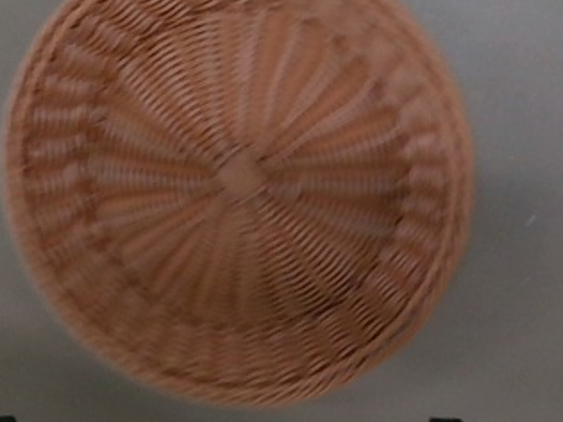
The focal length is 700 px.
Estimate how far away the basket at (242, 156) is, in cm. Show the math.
Real size ≈ 29.0 cm
Edges: (4, 170), (470, 170)
Apparent size = 470 − 4 = 466 px
Depth = focal length × real size / apparent size = 700 × 29.0 / 466 = 43.6 cm
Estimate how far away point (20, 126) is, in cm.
43.4
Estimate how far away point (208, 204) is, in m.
0.48
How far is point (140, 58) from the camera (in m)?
0.46
